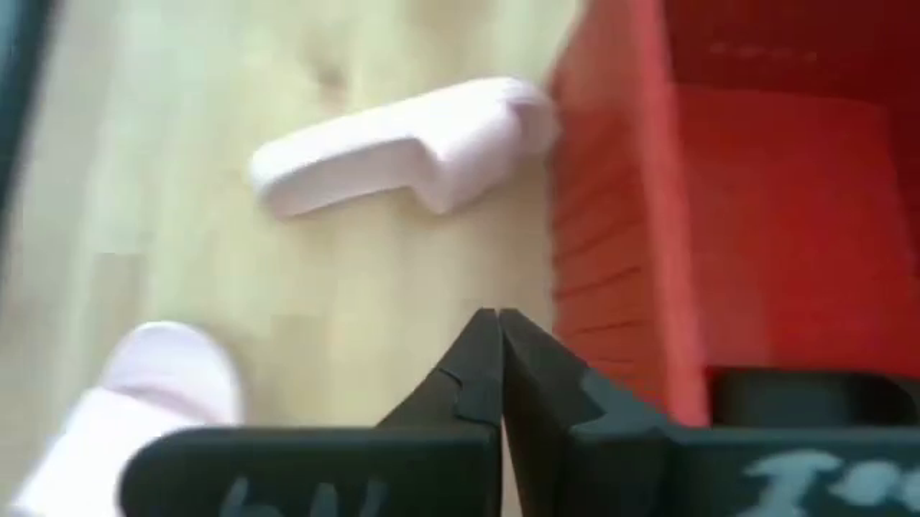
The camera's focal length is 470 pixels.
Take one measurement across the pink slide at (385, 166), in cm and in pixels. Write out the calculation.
Actual size: about 24.0 cm
Opposite edges: (263, 201), (555, 118)
Size in pixels = sqrt((555 - 263)^2 + (201 - 118)^2) = 304 px
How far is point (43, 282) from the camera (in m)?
0.344
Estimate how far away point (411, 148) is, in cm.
34.7
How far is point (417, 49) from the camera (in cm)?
45.1
